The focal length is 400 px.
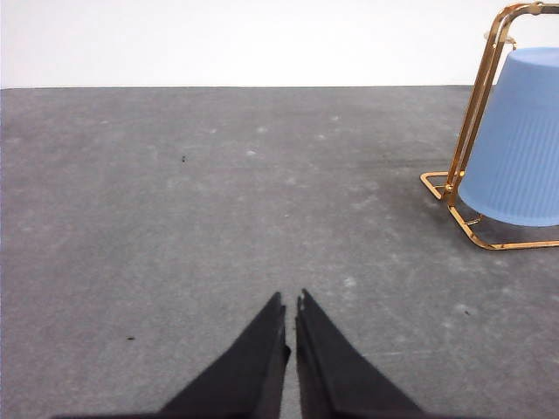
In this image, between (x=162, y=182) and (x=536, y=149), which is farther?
(x=162, y=182)

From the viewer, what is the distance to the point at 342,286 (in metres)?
0.290

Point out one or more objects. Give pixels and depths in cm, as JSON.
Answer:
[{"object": "rack", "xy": [476, 105], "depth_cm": 34.0}]

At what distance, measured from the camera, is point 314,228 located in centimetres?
35.0

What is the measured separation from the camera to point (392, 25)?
0.667 metres

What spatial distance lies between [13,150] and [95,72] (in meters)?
0.255

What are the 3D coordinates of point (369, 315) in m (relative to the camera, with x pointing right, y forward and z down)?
(0.053, 0.267, 0.072)

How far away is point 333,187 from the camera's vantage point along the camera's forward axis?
411mm

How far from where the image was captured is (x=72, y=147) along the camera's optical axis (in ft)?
1.547

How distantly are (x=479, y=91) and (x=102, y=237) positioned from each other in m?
0.331

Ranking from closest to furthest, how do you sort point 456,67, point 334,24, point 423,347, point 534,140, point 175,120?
point 423,347 < point 534,140 < point 175,120 < point 334,24 < point 456,67

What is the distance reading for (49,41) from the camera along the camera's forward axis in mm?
630

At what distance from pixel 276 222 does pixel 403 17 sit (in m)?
0.492

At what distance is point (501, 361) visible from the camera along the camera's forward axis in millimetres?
240

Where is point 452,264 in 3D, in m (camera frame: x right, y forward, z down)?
(0.127, 0.312, 0.044)

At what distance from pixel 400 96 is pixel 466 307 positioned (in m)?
0.475

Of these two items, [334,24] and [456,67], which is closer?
[334,24]

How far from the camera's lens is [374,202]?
1.268ft
